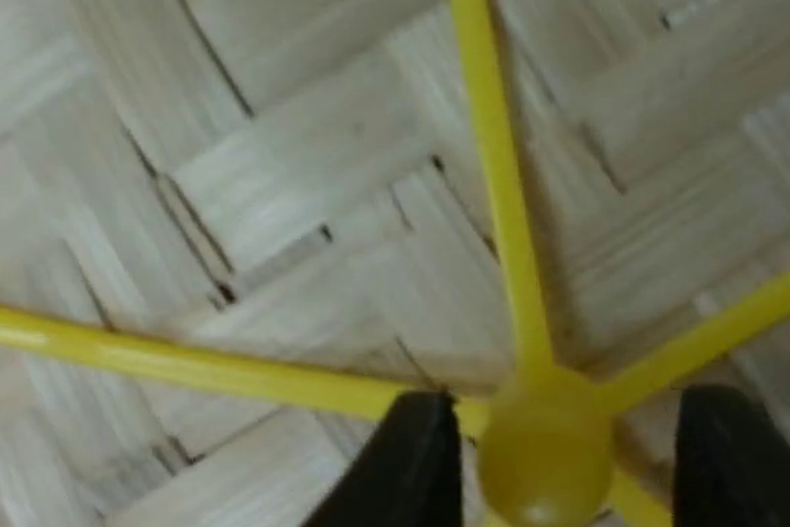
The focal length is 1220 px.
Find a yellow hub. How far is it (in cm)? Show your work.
Position in the image: (544, 453)
Edges: (478, 453), (611, 453)
Apparent size = 611 − 478 = 133 px
Physical size ≈ 1.4 cm
Depth = focal length × physical size ÷ apparent size = 1220 × 1.4 ÷ 133 = 12.8 cm
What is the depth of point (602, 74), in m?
0.142
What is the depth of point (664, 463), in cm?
14.1
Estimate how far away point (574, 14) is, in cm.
14.3
